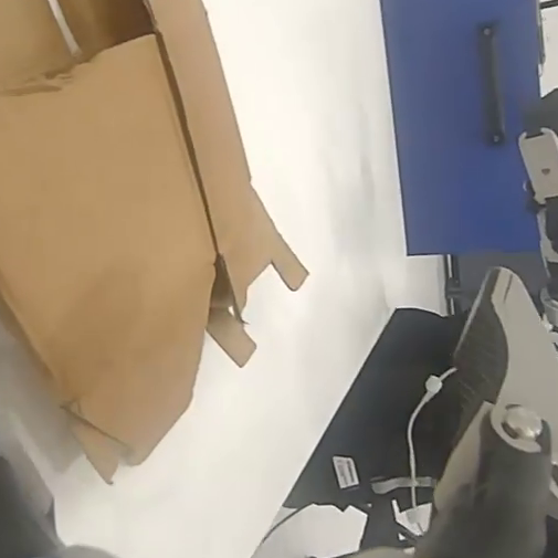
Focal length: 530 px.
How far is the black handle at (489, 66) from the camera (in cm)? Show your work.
Actual size ~ 13.2 cm
Edge pixels: (487, 23), (495, 144)
Size in pixels = sqrt((495 - 487)**2 + (144 - 23)**2) = 121 px
Distance = focal length * actual size / size in pixels = 530 * 13.2 / 121 = 57.8 cm
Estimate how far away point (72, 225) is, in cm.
13.9
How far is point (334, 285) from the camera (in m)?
0.397
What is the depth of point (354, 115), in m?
0.461
